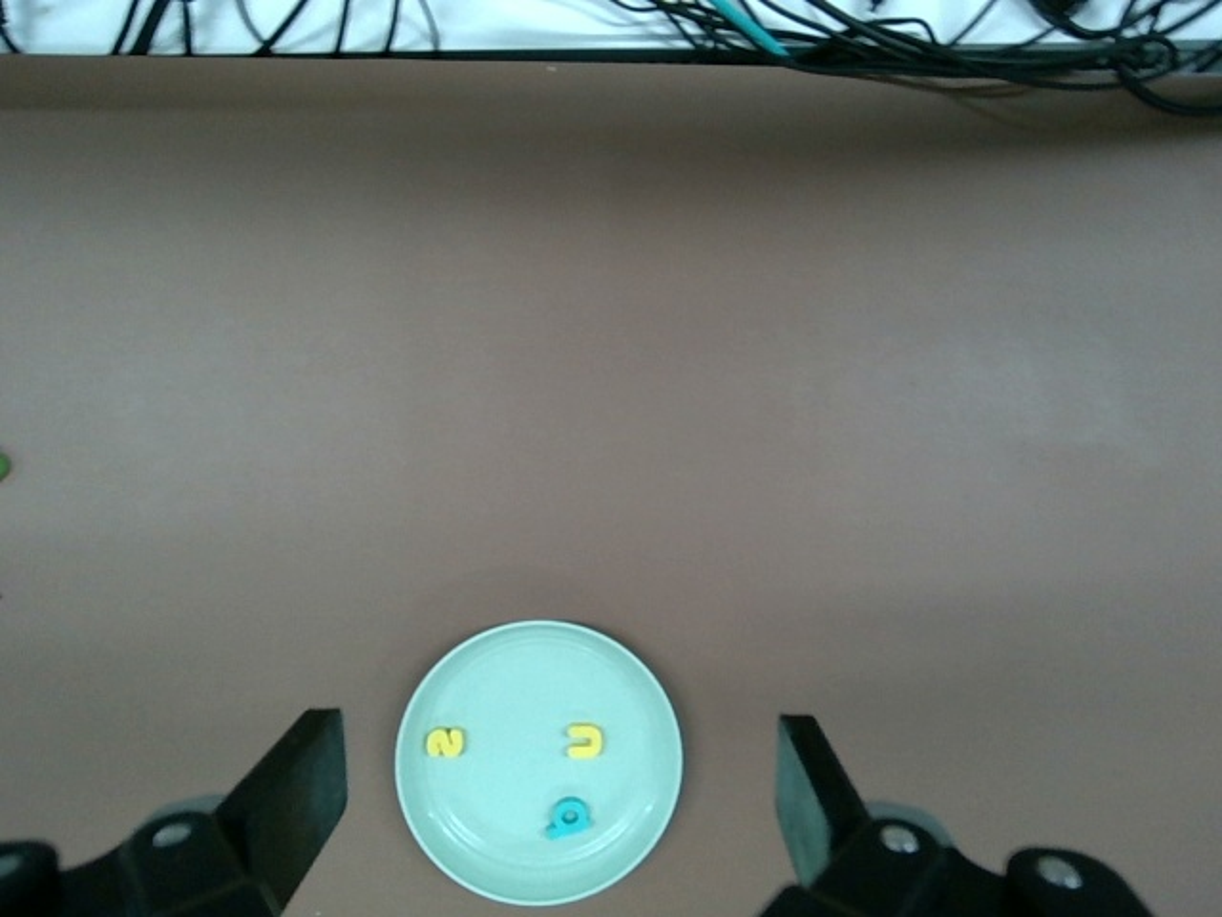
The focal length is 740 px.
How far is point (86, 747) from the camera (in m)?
0.521
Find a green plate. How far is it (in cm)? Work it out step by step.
Location: (518, 669)
Endpoints: (394, 764), (682, 764)
Size in pixels = 682 - 394 = 288 px
True size: about 20.0 cm
Distance = focal length * true size / size in pixels = 740 * 20.0 / 288 = 51.4 cm
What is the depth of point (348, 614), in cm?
53.1
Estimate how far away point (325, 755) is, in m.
0.141
